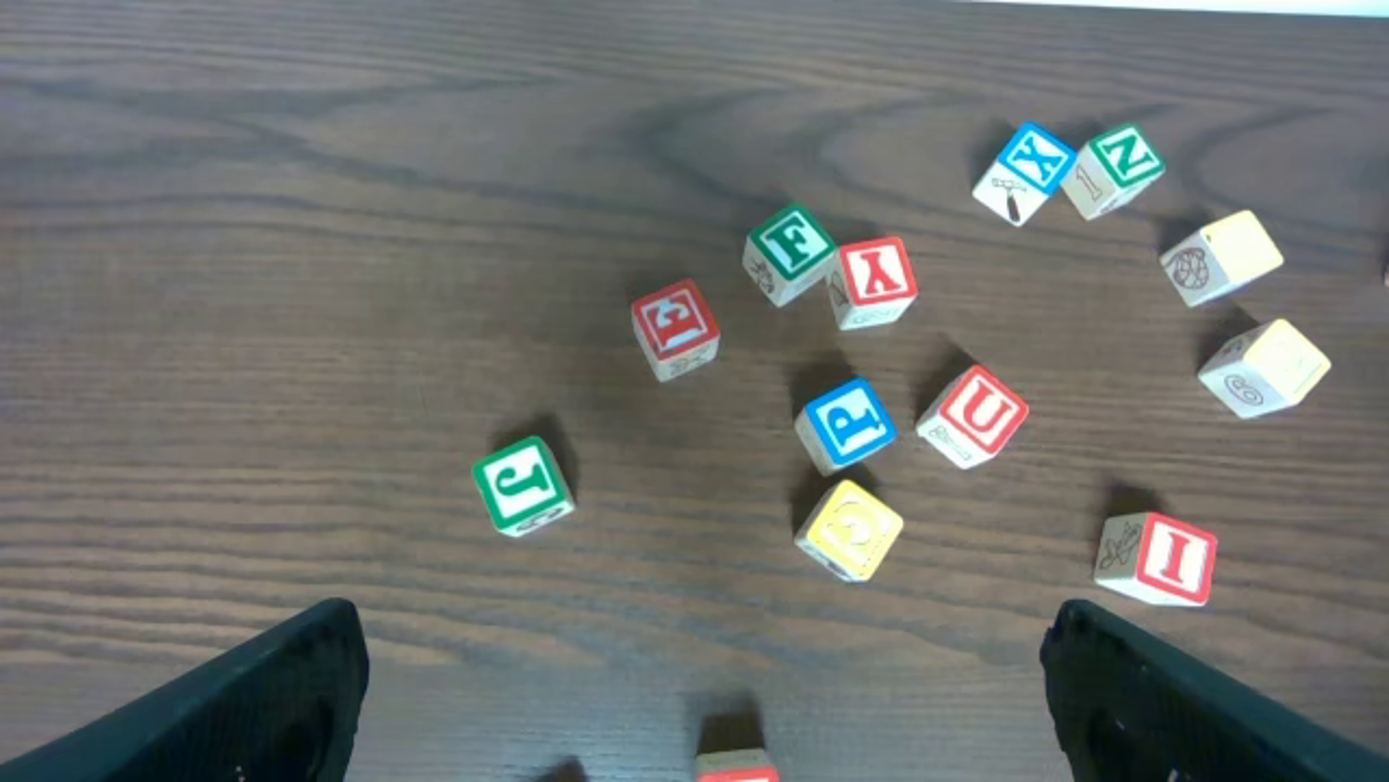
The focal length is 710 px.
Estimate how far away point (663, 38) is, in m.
0.381
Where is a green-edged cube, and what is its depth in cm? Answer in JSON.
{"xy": [528, 498], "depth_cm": 28.2}
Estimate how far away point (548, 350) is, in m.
0.331
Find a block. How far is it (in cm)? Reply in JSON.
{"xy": [1155, 563], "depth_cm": 28.4}
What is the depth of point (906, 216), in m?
0.357
